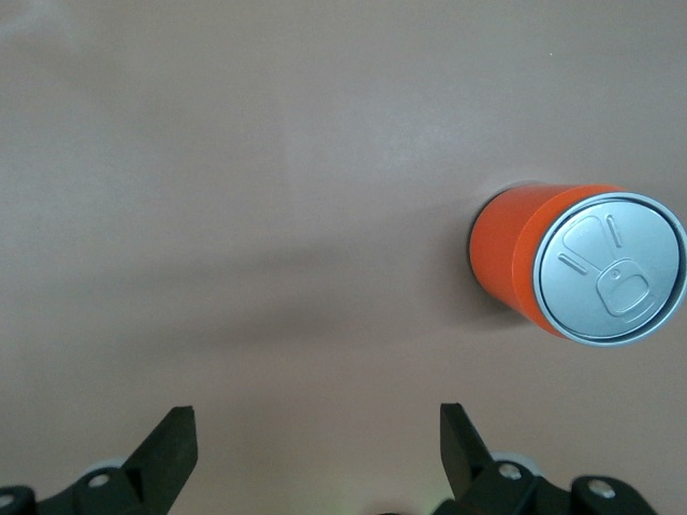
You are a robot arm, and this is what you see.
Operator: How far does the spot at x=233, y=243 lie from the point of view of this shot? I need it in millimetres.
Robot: 626 mm.
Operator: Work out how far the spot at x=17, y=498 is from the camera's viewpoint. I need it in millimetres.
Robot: 97 mm.
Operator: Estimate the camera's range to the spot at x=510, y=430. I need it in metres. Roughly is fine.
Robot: 0.68 m.
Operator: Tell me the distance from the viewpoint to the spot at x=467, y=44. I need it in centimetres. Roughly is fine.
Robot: 58 cm.
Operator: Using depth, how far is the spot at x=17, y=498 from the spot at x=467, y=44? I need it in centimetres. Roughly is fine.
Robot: 65 cm.
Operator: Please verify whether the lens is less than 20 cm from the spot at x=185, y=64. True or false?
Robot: False.
